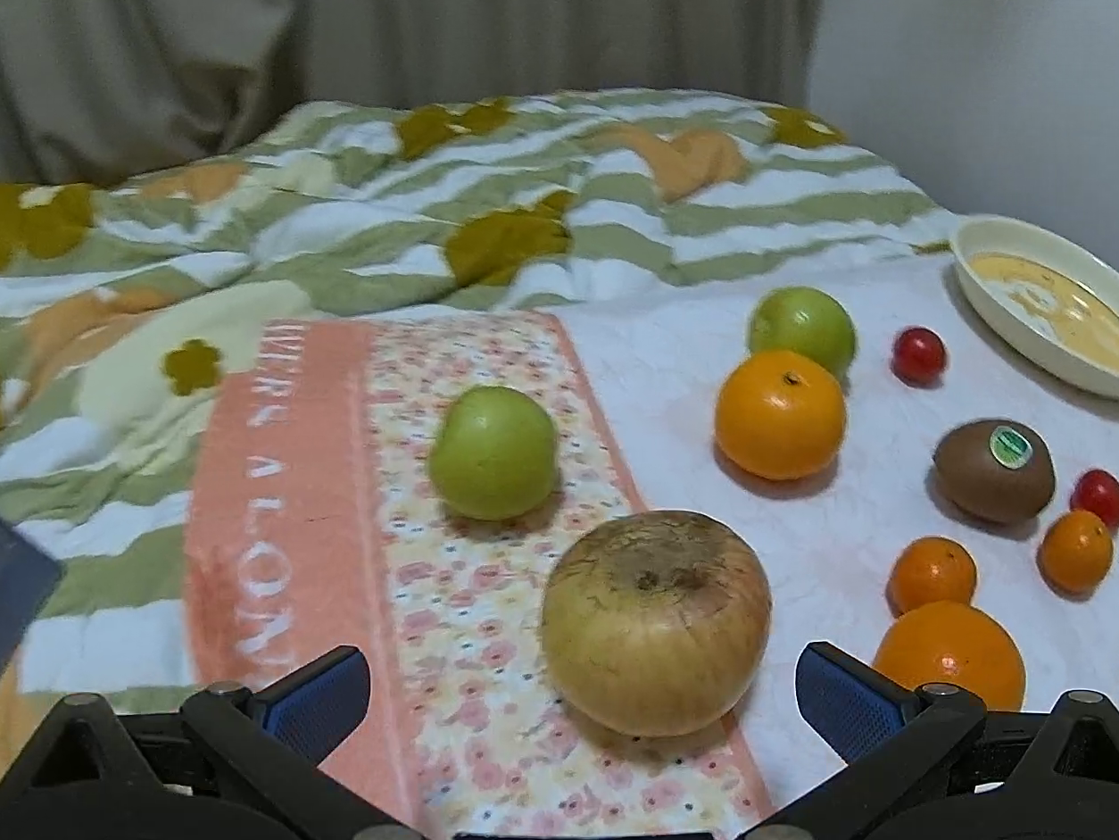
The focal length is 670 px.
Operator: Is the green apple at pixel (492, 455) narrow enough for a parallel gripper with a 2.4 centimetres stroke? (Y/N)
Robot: N
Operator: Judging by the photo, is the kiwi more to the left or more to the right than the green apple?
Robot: right
